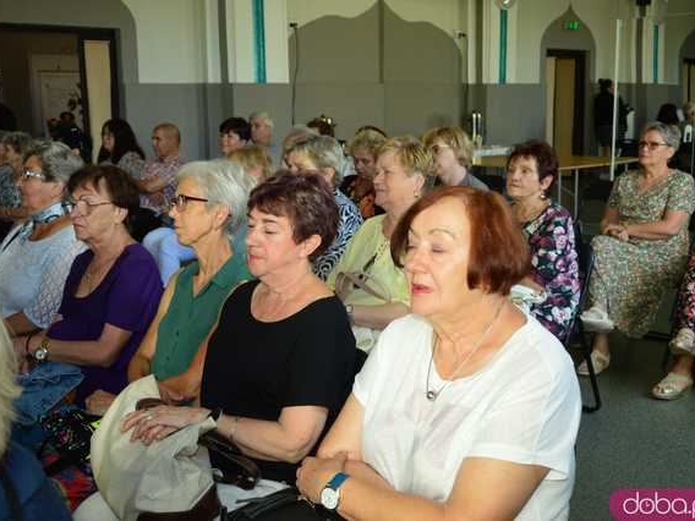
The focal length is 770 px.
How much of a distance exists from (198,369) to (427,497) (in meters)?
0.97

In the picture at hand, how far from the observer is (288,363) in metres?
1.91

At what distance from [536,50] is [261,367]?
11.4 meters

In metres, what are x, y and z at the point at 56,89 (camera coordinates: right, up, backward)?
(-4.26, 2.50, -11.25)

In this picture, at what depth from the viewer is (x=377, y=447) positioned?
1.67 meters

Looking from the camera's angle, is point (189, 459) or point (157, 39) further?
point (157, 39)

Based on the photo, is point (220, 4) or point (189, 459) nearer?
point (189, 459)

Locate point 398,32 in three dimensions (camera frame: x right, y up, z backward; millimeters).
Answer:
(712, 3203, -10849)

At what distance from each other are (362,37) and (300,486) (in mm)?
9523

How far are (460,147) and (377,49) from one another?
650 centimetres

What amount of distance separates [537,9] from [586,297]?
345 inches

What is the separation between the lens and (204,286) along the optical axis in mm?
2413

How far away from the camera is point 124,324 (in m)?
2.59

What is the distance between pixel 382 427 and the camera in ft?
5.47

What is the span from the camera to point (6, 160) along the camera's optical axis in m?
5.69

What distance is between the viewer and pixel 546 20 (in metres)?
12.3

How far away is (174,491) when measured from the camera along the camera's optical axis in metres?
1.76

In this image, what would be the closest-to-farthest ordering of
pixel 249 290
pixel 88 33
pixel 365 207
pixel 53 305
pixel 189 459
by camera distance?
pixel 189 459 < pixel 249 290 < pixel 53 305 < pixel 365 207 < pixel 88 33

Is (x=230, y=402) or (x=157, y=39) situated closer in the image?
(x=230, y=402)

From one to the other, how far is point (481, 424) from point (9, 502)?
2.75 ft

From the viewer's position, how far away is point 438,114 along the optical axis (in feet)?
38.1

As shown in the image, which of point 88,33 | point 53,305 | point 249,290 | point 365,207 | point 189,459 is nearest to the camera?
point 189,459

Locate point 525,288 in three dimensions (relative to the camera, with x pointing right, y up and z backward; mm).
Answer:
(649, -100, -2827)
